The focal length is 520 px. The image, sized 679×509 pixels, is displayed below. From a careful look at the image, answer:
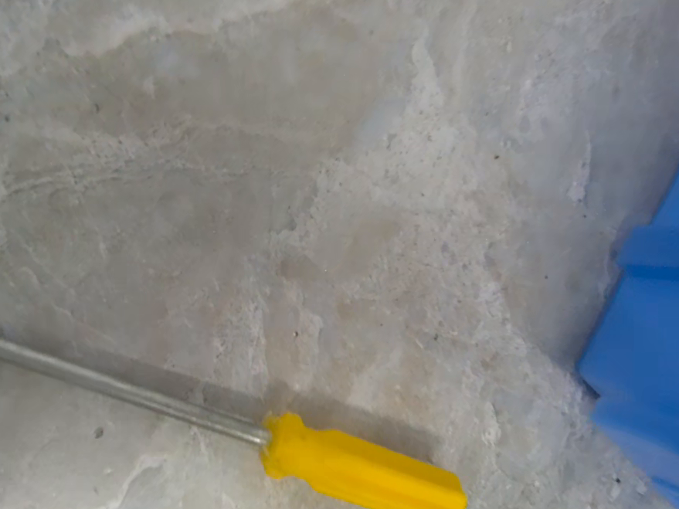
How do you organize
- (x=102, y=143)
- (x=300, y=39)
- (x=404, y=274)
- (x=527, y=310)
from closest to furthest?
1. (x=102, y=143)
2. (x=300, y=39)
3. (x=404, y=274)
4. (x=527, y=310)

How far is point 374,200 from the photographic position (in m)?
0.17

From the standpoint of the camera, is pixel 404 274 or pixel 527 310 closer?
pixel 404 274

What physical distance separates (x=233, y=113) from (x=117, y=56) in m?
0.03

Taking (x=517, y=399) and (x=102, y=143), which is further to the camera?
(x=517, y=399)

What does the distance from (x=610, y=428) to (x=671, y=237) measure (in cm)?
6.8

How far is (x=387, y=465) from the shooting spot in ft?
0.52

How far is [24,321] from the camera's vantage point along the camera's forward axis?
120 millimetres

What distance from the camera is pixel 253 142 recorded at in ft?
0.48

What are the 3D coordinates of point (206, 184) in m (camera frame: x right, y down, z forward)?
(-0.038, -0.018, 0.141)

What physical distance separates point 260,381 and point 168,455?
3.2 centimetres

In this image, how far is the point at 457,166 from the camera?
18.2cm

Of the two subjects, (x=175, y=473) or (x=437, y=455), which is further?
(x=437, y=455)

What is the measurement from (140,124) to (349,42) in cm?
6.8

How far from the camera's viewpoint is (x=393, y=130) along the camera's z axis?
6.65 inches

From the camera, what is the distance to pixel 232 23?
0.14 m

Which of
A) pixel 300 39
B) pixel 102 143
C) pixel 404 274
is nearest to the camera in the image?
pixel 102 143

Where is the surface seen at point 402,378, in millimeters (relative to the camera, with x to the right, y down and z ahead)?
(19, 38, 178)

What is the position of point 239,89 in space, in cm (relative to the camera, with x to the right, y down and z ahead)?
(-2.9, -4.4, 14.4)

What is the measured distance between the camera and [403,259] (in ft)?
0.57

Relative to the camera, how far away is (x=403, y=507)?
0.16 meters

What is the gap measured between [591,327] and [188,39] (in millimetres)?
177

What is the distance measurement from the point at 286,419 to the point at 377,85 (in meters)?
0.10
